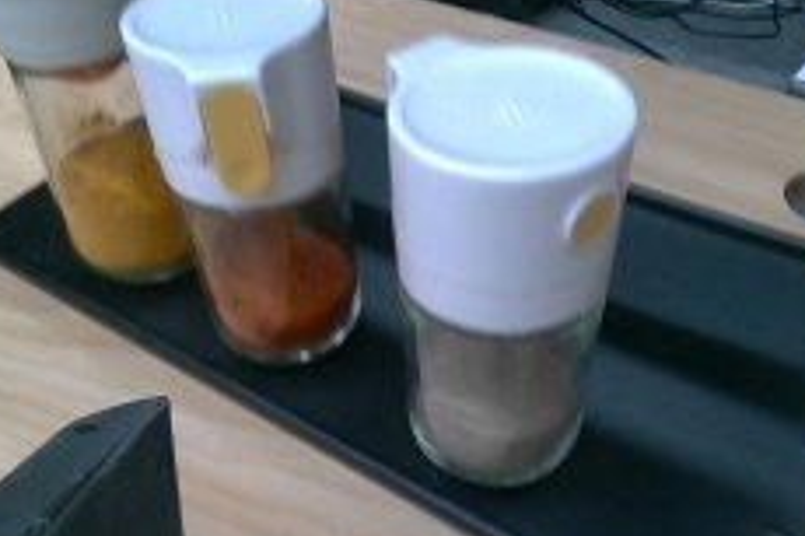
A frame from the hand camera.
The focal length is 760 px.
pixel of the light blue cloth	Not in frame.
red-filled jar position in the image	column 260, row 176
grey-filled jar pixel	column 512, row 253
